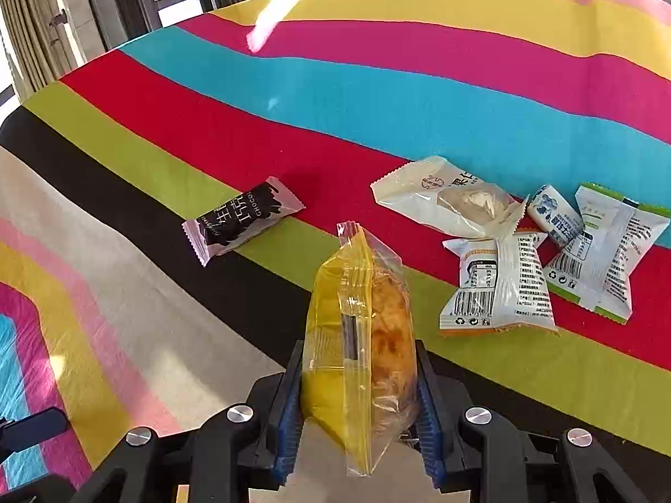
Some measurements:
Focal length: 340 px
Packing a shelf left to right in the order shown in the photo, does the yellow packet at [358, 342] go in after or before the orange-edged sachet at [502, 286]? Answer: before
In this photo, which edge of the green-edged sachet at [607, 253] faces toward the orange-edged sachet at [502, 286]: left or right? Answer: left
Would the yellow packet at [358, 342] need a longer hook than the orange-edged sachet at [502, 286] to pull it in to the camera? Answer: no
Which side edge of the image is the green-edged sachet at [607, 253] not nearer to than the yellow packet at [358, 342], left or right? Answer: left
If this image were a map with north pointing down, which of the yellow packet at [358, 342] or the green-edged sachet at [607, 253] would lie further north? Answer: the yellow packet
